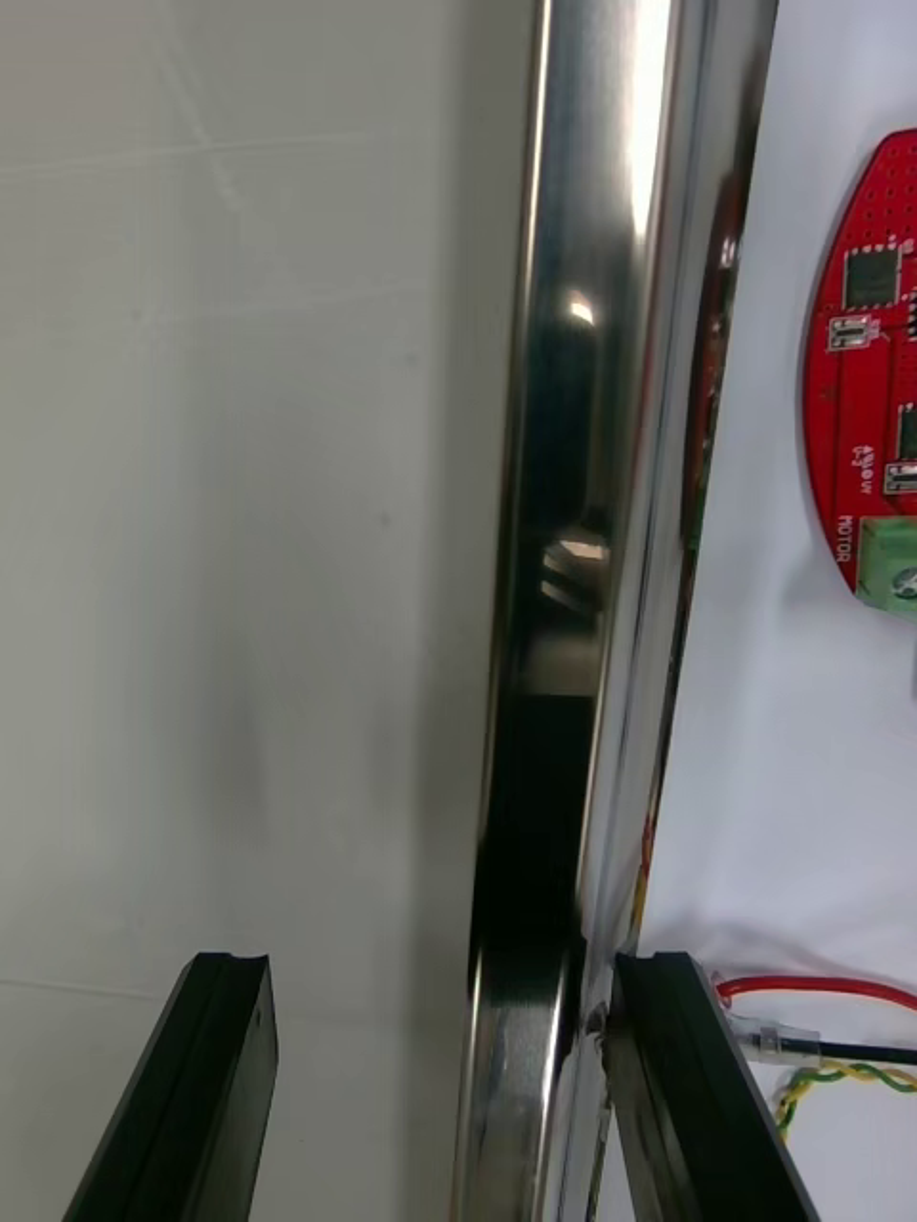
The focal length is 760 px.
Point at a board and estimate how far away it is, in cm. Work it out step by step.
Position in the image: (868, 384)
Opposite edges: (859, 174), (859, 598)
Apparent span = 598 - 174 = 424 px
Actual span: about 4.9 cm
Distance from the camera = focal length * actual span / apparent span = 760 * 4.9 / 424 = 8.8 cm
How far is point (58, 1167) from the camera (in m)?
0.15
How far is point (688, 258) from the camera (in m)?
0.07
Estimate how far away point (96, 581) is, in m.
0.11
